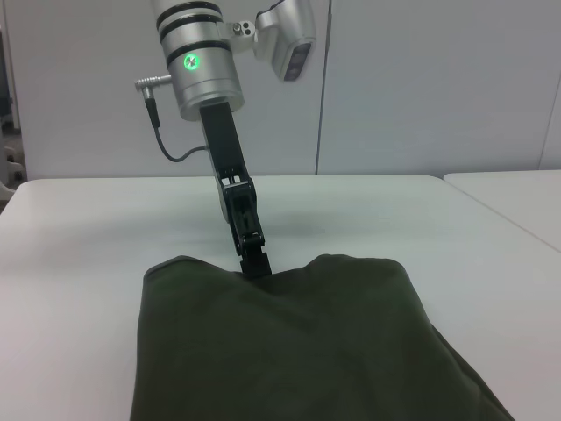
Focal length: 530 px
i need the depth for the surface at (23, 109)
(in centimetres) approx. 67.8 centimetres
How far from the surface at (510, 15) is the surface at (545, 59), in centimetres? approx. 9.7 centimetres
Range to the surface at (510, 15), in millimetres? approx. 777 millimetres
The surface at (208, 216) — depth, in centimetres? approx. 62.7 centimetres
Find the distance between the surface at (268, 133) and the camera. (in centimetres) approx. 76.4 centimetres
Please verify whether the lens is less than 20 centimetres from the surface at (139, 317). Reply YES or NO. NO
